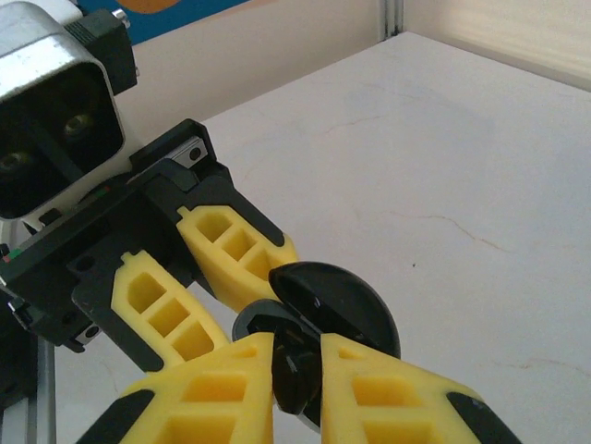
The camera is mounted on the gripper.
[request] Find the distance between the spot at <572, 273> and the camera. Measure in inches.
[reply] About 12.2 in
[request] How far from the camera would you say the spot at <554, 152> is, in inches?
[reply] About 16.1 in
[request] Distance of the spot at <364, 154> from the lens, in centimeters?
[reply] About 47.2 cm
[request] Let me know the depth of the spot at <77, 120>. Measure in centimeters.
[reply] About 9.4 cm
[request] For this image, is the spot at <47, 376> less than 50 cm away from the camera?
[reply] Yep
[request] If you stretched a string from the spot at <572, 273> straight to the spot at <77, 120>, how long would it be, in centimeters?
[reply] About 37.3 cm
